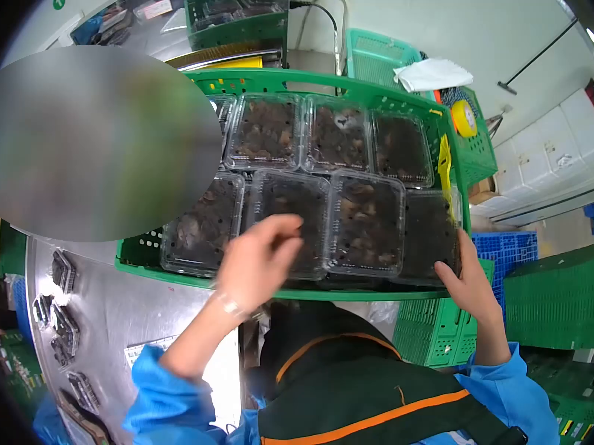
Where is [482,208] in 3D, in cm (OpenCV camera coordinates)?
(136.9, -10.1, 127.1)

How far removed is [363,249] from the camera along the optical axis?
0.352m

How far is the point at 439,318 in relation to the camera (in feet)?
2.916

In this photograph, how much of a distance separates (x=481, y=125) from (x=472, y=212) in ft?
3.271

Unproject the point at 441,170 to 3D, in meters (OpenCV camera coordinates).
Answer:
(0.308, -0.113, 0.407)

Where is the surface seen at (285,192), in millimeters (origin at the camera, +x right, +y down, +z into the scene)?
(-18, -49, 378)

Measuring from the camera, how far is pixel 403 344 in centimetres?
109.6

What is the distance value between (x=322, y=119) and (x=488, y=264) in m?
1.263

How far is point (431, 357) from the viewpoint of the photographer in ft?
2.770

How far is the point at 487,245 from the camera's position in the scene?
1307 mm

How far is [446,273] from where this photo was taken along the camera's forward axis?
0.266 metres

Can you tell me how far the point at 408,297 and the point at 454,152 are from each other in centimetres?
30.3

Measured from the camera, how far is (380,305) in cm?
130.5

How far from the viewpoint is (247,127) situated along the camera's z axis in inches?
14.99

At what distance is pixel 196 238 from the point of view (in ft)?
1.102
